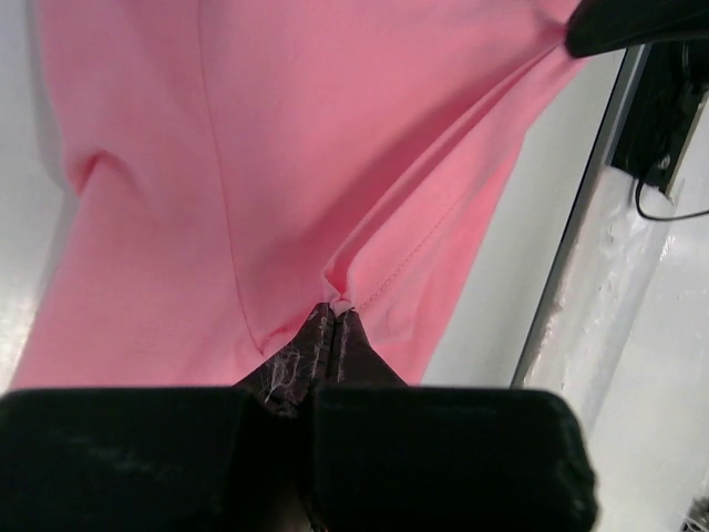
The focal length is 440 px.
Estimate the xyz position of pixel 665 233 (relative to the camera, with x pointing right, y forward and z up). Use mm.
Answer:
(276, 383, 33)

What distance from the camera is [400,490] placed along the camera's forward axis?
3.0cm

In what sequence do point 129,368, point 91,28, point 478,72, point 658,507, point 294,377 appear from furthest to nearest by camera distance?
point 658,507 > point 478,72 > point 129,368 > point 91,28 > point 294,377

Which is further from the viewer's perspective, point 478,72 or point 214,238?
point 478,72

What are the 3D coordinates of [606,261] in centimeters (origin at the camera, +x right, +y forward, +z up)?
(20.0, 34.3, 0.7)

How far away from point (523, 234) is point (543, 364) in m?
0.11

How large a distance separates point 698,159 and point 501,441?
0.46m

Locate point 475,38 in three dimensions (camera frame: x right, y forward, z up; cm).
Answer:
(5.6, 20.1, 10.8)

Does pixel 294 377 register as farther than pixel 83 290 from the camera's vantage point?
No

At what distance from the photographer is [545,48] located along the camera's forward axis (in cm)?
20.3

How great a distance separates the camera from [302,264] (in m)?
0.19

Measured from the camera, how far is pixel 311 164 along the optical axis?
0.613ft

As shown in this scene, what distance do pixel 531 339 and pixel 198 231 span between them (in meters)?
0.26

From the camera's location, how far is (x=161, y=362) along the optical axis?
18.0cm

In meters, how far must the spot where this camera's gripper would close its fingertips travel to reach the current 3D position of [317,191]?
0.07

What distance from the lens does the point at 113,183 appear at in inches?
6.19

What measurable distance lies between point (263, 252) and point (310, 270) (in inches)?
0.87

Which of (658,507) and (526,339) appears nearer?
(526,339)

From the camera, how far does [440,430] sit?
0.106 ft

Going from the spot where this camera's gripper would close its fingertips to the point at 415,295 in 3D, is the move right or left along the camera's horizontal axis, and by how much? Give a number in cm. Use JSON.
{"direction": "right", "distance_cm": 4.0}

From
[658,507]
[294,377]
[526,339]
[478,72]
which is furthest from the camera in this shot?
[658,507]

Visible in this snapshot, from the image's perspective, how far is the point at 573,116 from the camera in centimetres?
28.4

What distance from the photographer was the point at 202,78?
0.527 ft

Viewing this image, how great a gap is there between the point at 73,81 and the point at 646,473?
666 millimetres

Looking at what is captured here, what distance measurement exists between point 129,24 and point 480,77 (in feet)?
0.48

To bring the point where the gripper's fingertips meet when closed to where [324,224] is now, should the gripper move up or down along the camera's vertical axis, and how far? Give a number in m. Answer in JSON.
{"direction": "up", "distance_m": 0.037}

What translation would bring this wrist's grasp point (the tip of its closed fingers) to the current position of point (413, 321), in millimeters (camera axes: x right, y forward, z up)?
(40, 97, -13)
